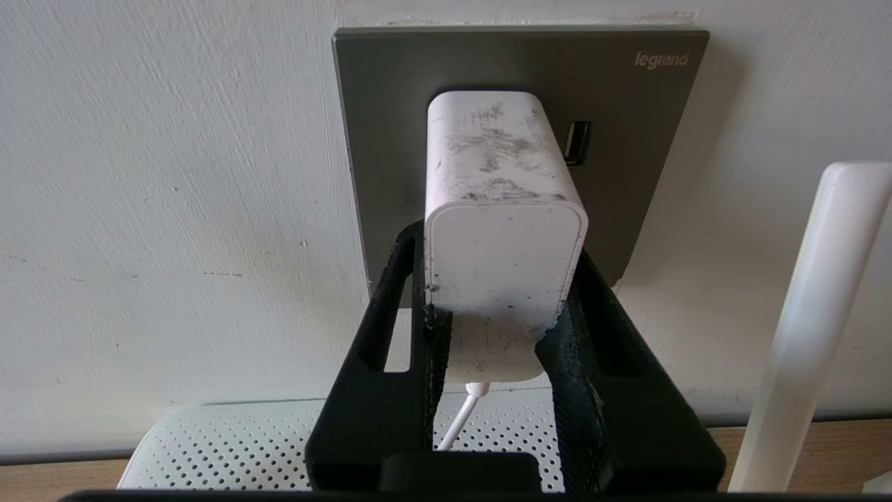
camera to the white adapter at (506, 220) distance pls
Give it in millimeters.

84 millimeters or so.

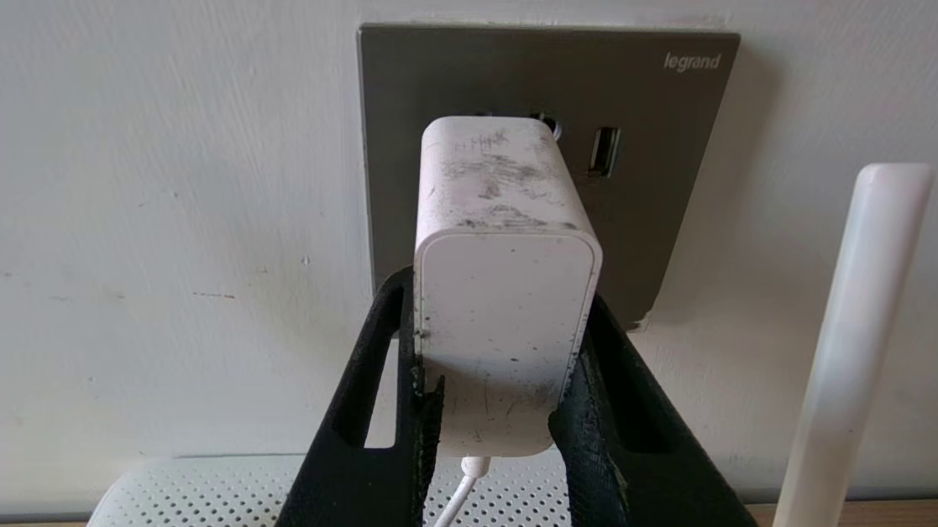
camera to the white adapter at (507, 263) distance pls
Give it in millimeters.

86 millimeters or so.

